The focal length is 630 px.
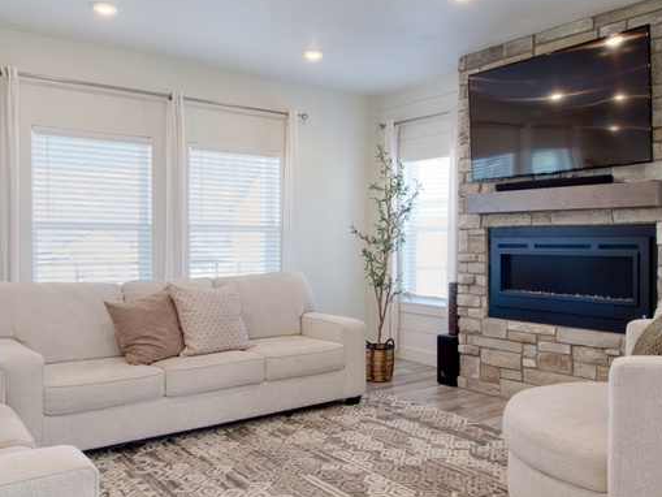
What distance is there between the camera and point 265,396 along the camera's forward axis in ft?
13.1

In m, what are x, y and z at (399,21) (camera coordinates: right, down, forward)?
(0.47, -1.52, 4.19)

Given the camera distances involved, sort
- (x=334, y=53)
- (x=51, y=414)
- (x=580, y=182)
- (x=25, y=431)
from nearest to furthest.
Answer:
1. (x=25, y=431)
2. (x=51, y=414)
3. (x=580, y=182)
4. (x=334, y=53)

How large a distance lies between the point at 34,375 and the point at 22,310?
27.6 inches

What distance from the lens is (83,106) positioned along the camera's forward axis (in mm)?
4878

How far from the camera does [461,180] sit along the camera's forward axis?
5031mm

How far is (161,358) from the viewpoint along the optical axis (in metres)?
3.77

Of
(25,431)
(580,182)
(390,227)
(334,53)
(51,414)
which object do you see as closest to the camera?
(25,431)

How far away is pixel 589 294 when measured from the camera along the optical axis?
4034 mm

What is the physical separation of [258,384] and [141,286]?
1.00 m

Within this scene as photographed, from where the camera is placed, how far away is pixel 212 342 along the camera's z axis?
12.9 feet

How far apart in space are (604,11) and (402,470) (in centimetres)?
306

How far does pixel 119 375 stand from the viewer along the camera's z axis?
11.4 ft

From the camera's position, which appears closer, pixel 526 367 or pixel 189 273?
pixel 526 367

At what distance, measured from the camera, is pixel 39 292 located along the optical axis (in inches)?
151

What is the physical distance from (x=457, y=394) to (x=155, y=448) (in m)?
2.21

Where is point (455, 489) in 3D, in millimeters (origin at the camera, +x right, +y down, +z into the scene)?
(575, 1103, 2841)

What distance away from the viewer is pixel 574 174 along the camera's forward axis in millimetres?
4162

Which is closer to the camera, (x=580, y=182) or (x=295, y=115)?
(x=580, y=182)

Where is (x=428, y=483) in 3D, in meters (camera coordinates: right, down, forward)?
(0.46, 1.10, 2.92)

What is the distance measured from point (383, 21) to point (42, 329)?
113 inches

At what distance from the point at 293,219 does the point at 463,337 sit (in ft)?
6.25

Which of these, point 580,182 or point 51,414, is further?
point 580,182
